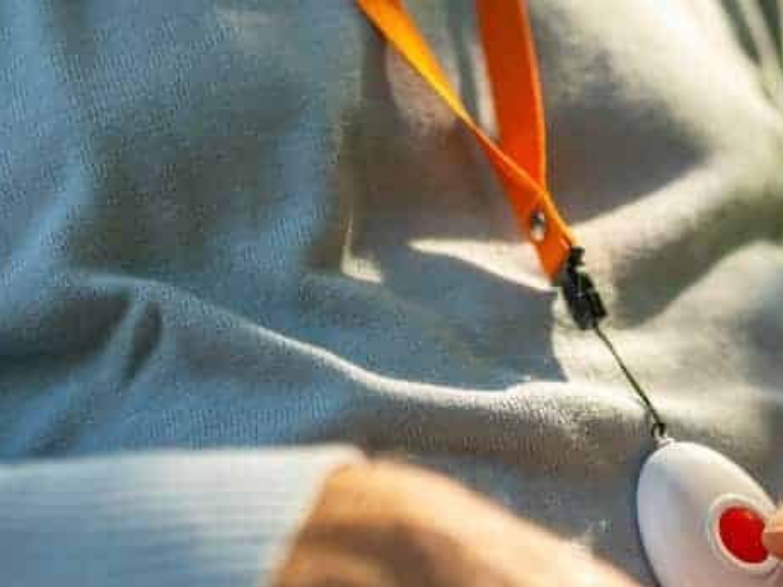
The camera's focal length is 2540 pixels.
**What is the distance between the camera and the black cord at 637,386? Round it.**
0.63 m

**What's the end-to-end length of the black cord at 637,386? Round it.**
0.03 m

**Can you tell how far the white plastic pendant at 719,553 is from the camera? Round it.**
0.60 m

**How far is the white plastic pendant at 719,553 from the black cord at 637,386? Round it.**
0.05 m

